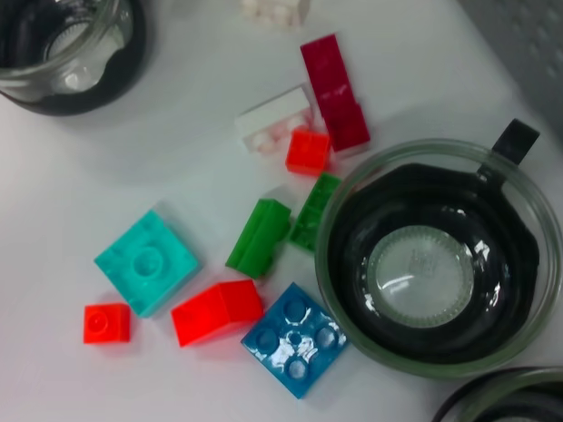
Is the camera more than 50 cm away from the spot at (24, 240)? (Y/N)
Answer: N
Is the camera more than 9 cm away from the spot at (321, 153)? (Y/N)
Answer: Y
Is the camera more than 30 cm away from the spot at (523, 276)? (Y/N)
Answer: N
